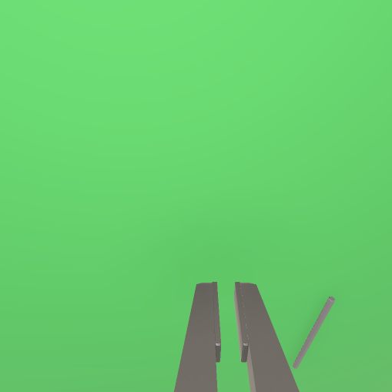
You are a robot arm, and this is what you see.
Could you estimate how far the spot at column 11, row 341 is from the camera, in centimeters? The camera is 17.1 centimeters from the spot at column 11, row 341.
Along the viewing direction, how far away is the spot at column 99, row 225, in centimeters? About 13.6 centimeters from the camera.
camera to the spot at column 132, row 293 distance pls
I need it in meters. 0.162 meters.
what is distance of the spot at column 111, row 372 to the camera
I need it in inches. I'd say 7.9 inches.
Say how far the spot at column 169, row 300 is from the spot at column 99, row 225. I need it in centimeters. About 5.4 centimeters apart.
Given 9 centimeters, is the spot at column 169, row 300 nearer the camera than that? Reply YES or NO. NO
